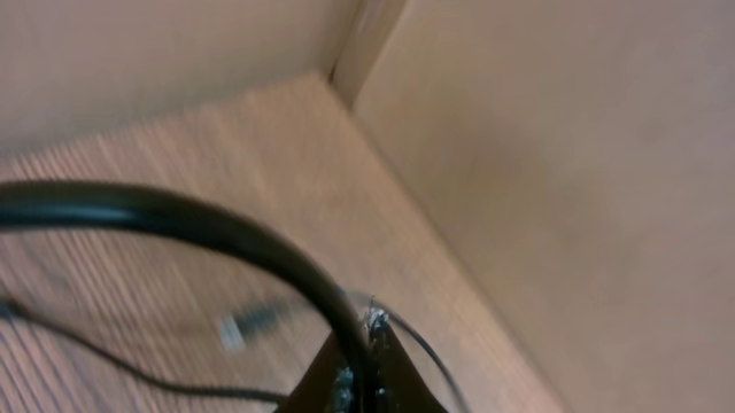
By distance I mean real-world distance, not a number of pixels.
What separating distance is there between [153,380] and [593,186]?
30.1 cm

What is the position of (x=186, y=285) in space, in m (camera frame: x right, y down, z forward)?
(-0.130, 0.056, 0.265)

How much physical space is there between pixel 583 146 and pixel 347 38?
228 mm

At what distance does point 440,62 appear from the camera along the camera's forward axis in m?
0.276

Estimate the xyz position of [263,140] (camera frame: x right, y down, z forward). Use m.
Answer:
(-0.096, -0.061, 0.339)

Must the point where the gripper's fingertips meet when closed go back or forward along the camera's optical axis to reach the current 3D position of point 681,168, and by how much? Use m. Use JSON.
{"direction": "forward", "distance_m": 0.095}

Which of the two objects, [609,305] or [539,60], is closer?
[539,60]

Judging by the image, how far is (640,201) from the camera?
0.695 feet

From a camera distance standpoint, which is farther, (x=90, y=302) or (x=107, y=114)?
(x=107, y=114)

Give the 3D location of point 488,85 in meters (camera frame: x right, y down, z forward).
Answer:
(0.082, -0.083, 0.254)

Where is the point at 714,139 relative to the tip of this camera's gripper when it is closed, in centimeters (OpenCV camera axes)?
(16.6, -6.6, 8.1)

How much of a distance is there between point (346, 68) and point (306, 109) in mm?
56

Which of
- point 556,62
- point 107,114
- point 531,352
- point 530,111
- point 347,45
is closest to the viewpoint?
point 556,62

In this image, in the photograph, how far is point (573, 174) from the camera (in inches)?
9.24

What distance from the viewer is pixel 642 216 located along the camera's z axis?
0.214 meters

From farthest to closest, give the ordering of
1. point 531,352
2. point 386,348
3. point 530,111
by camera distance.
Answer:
point 531,352, point 530,111, point 386,348

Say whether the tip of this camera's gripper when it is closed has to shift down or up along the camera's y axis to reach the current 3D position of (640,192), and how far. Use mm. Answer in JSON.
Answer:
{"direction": "up", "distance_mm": 42}

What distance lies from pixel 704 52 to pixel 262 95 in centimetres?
32.0

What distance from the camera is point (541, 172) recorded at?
0.250 metres

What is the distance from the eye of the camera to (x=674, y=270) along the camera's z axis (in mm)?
212

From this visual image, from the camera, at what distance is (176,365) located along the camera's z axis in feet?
0.794

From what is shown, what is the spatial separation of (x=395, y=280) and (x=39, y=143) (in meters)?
0.287

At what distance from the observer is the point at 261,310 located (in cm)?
27.5

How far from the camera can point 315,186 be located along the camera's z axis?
33.6 cm

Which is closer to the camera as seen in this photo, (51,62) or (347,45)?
(51,62)

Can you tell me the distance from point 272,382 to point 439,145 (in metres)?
0.220

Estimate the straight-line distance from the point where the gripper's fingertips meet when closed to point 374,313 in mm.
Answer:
214
